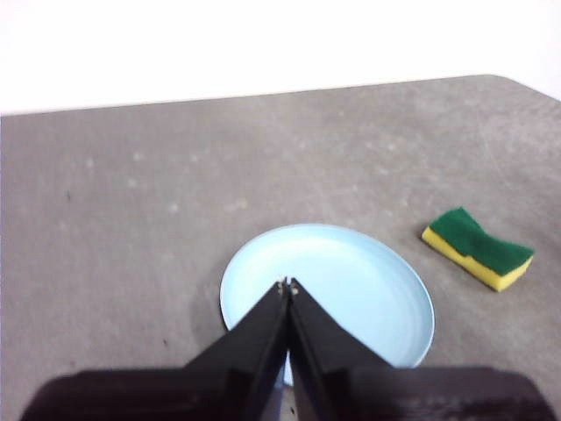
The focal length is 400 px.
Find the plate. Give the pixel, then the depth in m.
351,290, 0.411 m
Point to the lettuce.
No lettuce in view, so I can't say.
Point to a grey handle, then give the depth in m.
I can't tell, because I don't see any grey handle.
